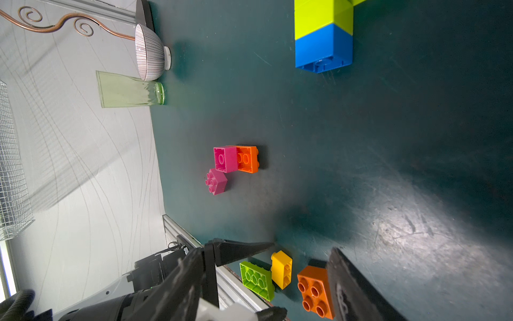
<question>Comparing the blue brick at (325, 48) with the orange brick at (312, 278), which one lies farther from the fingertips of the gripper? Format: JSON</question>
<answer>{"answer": "blue brick"}</answer>
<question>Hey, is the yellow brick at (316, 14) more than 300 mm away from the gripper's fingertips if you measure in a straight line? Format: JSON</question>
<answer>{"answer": false}</answer>
